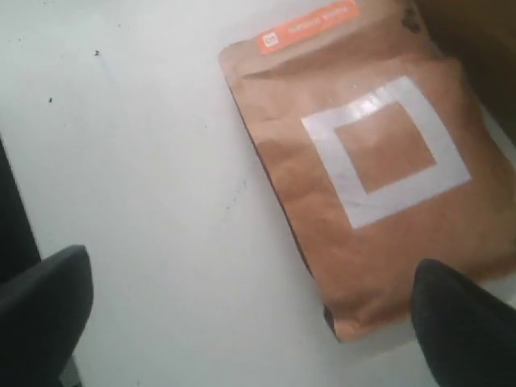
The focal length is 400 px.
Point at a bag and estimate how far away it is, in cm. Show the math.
Pixel: (389, 173)
Edge pixels: (278, 198), (480, 110)
Size in pixels = √((480 - 278)² + (198 - 110)²) = 220 px
Physical size ≈ 11.9 cm
Depth = focal length · physical size / size in pixels = 400 · 11.9 / 220 = 21.6 cm
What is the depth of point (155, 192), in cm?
25.6
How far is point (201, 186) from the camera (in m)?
0.257
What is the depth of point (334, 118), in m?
0.220
